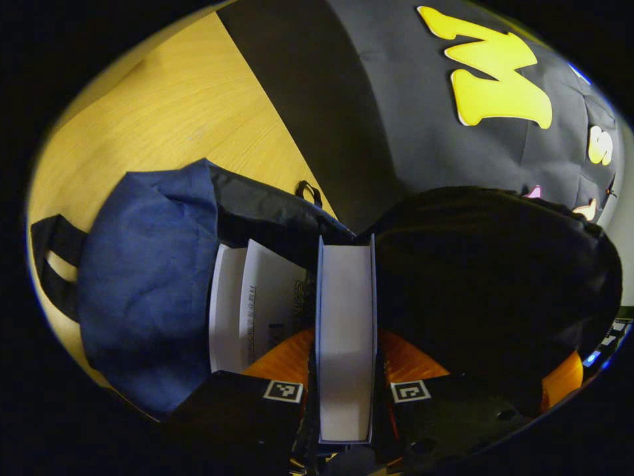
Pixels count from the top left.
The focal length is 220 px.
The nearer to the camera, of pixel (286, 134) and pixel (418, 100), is pixel (418, 100).
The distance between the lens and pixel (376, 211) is five hundred twenty-nine millimetres.
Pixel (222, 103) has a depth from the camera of two hundred eleven millimetres.
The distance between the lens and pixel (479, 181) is three hundred eighty-seven millimetres.
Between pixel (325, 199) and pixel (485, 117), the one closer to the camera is pixel (485, 117).
